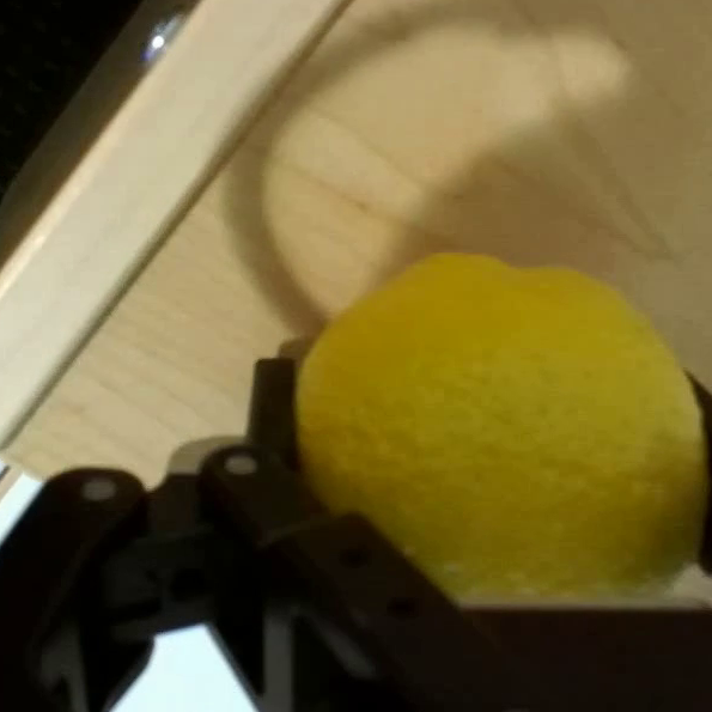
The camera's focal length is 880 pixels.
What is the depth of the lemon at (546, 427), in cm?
13.1
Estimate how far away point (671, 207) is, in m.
0.166
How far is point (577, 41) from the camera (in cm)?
15.3
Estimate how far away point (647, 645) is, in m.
0.090
